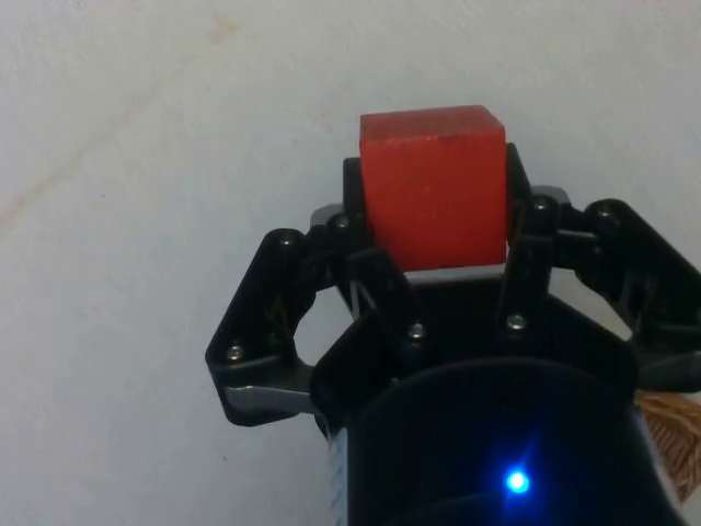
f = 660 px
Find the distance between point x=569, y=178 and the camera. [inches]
Point x=569, y=178 sits about 16.2 inches away.
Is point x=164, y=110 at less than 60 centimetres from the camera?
yep
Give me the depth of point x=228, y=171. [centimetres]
Somewhere near 44.2 centimetres.
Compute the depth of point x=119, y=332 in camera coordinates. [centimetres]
50.4 centimetres.
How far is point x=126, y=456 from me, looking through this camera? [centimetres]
Looks like 55.1 centimetres.
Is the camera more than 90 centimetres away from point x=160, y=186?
nope
